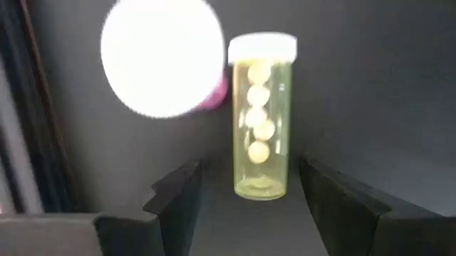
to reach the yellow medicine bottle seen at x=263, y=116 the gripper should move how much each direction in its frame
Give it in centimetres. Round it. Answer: In gripper coordinates, the offset from the fingertips to the yellow medicine bottle seen at x=263, y=116 is 0 centimeters to the right, 3 centimeters up and 1 centimeter back.
